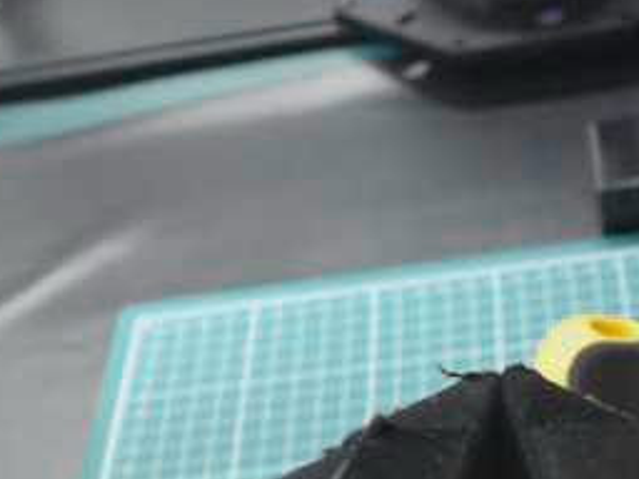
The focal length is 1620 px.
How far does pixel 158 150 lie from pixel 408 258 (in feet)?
0.492

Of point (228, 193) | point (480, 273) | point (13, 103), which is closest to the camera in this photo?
point (480, 273)

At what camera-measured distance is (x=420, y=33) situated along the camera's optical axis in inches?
28.80

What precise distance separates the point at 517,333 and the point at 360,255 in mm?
86

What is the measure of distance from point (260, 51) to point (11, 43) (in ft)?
0.488

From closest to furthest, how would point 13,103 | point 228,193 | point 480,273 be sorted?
point 480,273 → point 228,193 → point 13,103

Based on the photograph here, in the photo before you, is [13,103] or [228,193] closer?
[228,193]

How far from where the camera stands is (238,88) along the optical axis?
0.758m

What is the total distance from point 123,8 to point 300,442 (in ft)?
1.160

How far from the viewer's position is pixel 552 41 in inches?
27.80

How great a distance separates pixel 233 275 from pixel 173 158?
0.093 m

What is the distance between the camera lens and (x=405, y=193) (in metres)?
0.670

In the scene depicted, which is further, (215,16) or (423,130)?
(215,16)

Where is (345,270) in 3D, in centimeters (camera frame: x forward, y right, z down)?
(63.9, 1.0, 1.2)

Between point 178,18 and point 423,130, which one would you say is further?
point 178,18

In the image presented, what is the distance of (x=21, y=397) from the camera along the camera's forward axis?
2.045 feet

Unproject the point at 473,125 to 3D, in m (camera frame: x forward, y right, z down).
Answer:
(0.697, 0.066, -0.049)

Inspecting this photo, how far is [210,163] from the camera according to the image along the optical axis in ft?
2.355

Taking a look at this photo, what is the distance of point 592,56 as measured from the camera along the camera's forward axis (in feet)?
2.344

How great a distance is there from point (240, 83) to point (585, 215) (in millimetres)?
200

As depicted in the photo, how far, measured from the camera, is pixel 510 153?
2.217 ft

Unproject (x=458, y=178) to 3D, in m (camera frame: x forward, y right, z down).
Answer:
(0.670, 0.057, -0.025)

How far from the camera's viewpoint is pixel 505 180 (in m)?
0.661
